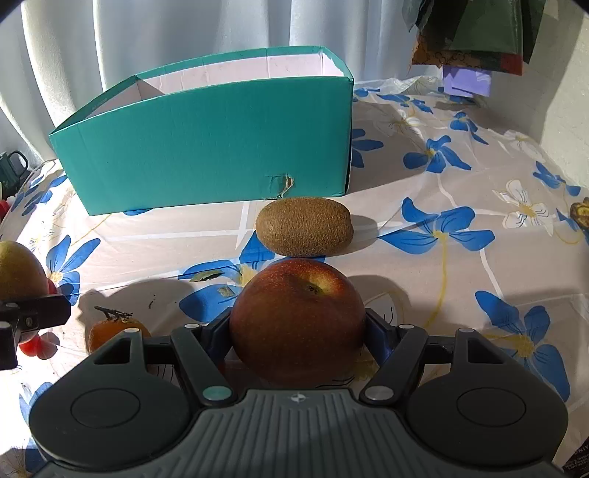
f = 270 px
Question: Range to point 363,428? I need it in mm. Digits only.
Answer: 45

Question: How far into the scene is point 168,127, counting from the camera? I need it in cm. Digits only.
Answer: 18.0

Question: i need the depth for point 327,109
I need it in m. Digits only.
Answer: 0.179

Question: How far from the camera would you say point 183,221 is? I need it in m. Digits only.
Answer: 0.228

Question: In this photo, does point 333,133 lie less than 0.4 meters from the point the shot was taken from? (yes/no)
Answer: yes

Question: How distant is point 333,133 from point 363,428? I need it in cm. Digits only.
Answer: 19.4

